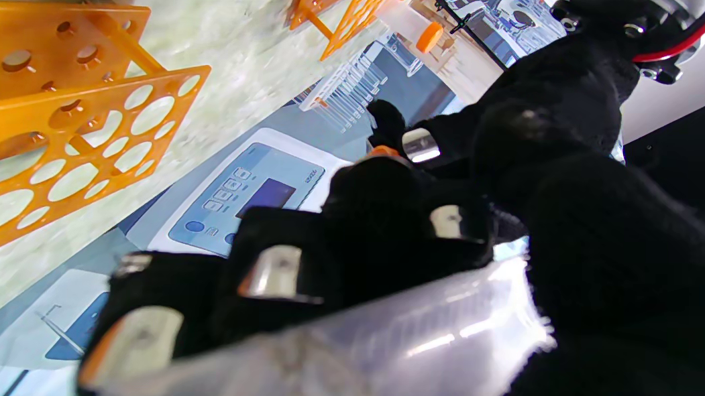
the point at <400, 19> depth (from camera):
0.448 metres
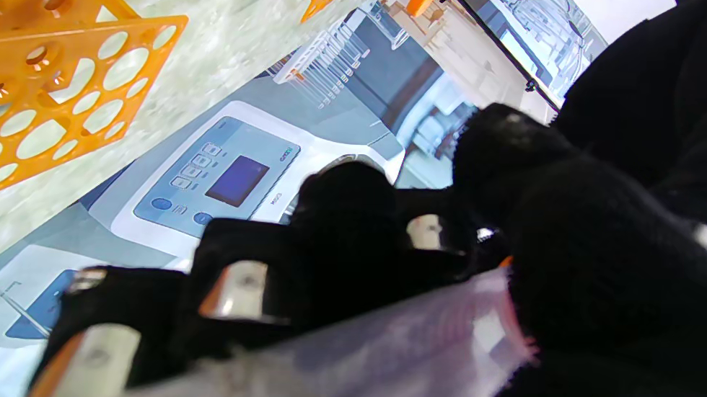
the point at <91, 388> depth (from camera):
0.058 metres
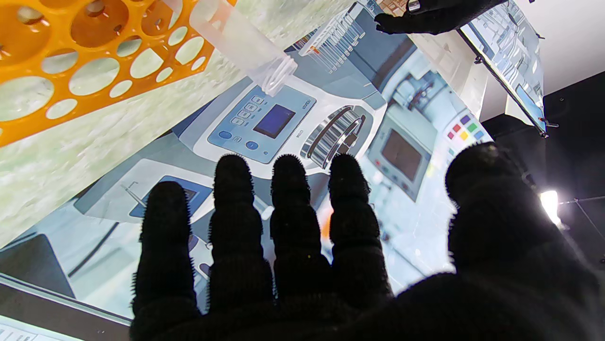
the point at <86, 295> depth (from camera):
0.429 metres
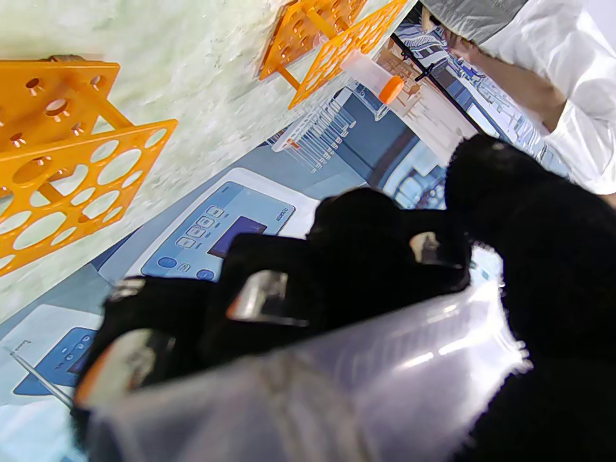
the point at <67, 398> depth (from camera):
0.496 metres
